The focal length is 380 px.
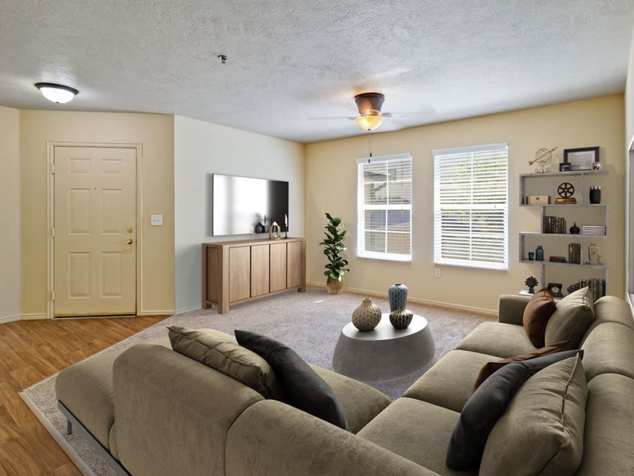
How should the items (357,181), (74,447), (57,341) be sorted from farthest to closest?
(357,181)
(57,341)
(74,447)

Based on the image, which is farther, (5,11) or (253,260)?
(253,260)

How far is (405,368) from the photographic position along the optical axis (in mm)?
2730

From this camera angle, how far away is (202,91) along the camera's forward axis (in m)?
3.82

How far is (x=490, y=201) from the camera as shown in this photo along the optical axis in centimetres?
460

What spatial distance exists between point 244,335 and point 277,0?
6.08 ft

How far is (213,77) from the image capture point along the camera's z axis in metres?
3.44

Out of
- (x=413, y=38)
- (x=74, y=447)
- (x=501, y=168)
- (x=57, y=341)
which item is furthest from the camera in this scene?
(x=501, y=168)

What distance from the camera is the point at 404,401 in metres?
1.65

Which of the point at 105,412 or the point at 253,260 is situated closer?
the point at 105,412

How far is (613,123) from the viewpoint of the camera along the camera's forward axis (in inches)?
148

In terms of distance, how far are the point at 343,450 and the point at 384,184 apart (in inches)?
194

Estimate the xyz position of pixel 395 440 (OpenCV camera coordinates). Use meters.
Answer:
(0.28, 0.71, 1.34)

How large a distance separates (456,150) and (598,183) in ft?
5.14

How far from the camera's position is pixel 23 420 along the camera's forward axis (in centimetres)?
237

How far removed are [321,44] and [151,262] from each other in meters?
3.36

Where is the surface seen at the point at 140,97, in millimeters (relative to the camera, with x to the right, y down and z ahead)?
(-1831, -1459, 4022)

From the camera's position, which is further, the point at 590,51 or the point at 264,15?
the point at 590,51

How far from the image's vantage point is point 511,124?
4399mm

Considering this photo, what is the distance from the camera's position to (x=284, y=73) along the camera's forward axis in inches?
130

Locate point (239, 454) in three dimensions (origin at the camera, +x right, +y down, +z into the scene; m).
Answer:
(-0.21, 0.59, 1.06)

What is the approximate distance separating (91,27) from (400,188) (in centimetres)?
398

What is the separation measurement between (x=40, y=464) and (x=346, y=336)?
1.86 metres
